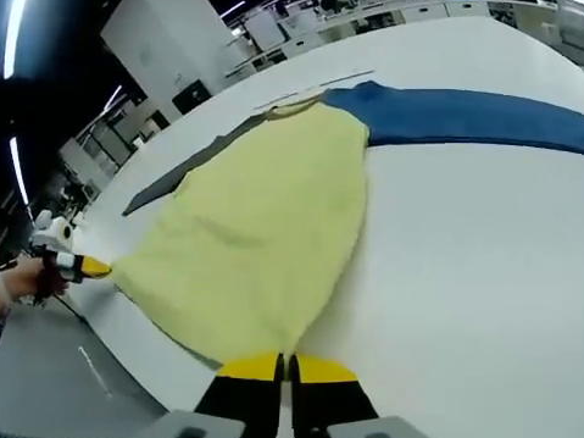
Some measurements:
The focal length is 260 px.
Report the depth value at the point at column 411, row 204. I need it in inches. That's 7.0 inches.
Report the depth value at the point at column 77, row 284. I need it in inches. That's 17.9 inches.
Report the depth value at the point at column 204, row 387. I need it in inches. That's 5.8 inches.
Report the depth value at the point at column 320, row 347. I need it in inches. That's 5.4 inches.
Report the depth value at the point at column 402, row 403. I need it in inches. That's 3.7 inches.
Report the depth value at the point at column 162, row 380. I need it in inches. That's 6.6 inches.
